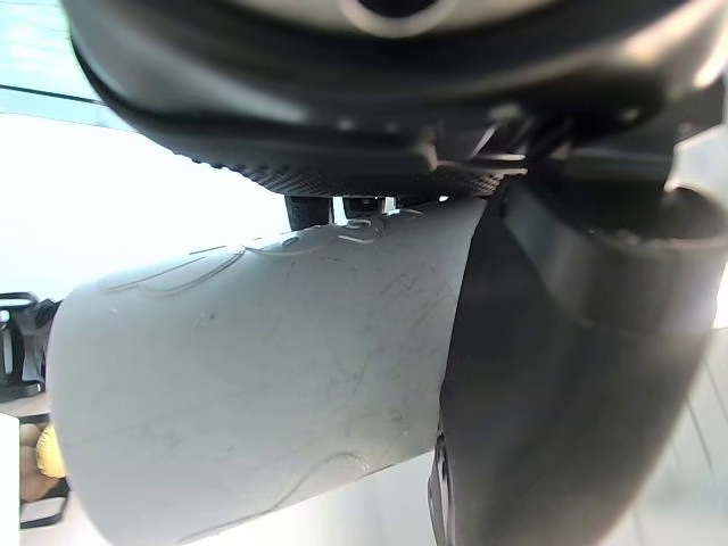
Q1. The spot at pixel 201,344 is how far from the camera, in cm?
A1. 6.9

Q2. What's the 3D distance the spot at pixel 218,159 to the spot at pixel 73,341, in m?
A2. 0.049

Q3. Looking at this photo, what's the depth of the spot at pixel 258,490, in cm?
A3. 6.6

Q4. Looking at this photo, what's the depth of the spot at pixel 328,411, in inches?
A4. 2.7

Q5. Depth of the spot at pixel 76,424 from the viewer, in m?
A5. 0.063

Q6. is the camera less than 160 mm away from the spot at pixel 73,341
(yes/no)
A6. Yes

